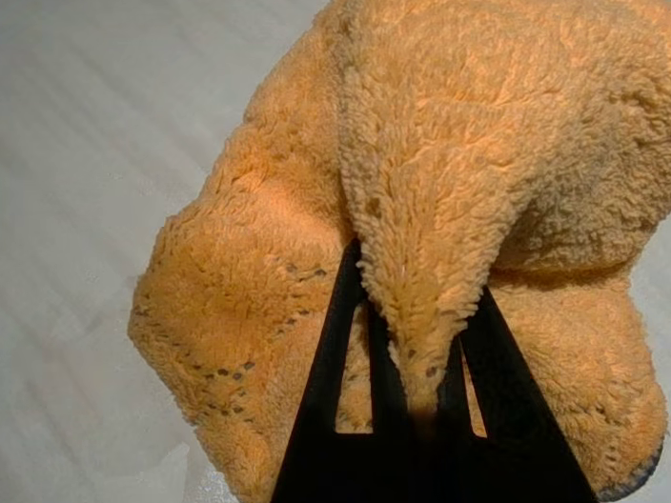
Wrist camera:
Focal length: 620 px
**Question:** What is the depth value of pixel (195, 387)?
1: 24.7cm
2: 14.1cm
3: 43.4cm
**Answer:** 2

**Question:** What's the z-distance of pixel (510, 373) from the camera?
1: 9.0cm
2: 5.3cm
3: 3.1cm
4: 15.3cm
**Answer:** 1

**Question:** Along the viewing direction, how far away is pixel (323, 108)?
1: 6.8cm
2: 12.4cm
**Answer:** 2

**Question:** ok so pixel (231, 292) and pixel (81, 470), which one is further away from the camera in this shot
1: pixel (81, 470)
2: pixel (231, 292)
**Answer:** 1

